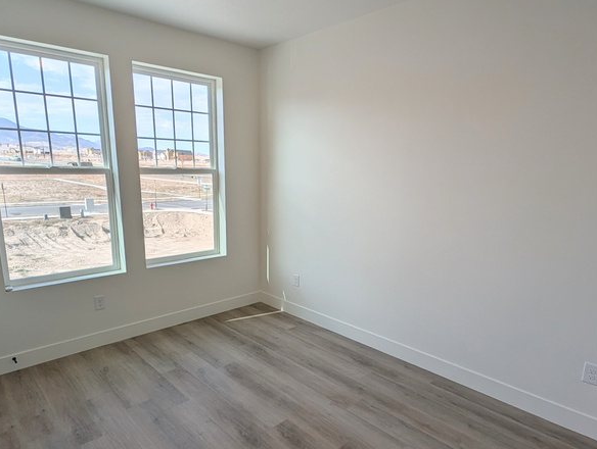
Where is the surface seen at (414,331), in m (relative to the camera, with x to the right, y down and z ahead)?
(0.88, 0.84, 2.96)

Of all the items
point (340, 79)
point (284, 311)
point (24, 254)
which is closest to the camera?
point (24, 254)

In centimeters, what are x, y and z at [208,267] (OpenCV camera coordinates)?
(-92, 46, 387)

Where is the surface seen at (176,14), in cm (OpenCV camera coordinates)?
(-95, -159, 311)

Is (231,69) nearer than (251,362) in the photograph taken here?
No

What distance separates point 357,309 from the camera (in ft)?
11.0

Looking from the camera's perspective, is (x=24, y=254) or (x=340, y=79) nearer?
(x=24, y=254)

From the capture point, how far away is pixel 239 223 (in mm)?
4087

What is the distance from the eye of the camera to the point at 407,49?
2.87 m

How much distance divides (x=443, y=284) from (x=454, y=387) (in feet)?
2.36

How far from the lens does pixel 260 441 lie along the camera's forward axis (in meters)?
2.07

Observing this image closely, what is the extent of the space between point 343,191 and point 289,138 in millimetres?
841

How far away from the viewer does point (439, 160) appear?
2741 mm

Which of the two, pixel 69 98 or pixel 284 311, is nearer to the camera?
pixel 69 98

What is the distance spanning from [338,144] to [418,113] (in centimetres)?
75

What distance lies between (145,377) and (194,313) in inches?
44.1

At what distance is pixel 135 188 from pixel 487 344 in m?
2.91

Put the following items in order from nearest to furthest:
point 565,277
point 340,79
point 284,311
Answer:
point 565,277 < point 340,79 < point 284,311

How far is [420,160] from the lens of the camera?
284 cm

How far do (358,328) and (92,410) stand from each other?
2.10 meters

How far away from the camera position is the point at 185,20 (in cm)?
324

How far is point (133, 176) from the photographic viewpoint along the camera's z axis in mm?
3225

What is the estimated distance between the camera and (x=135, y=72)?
3.28 meters
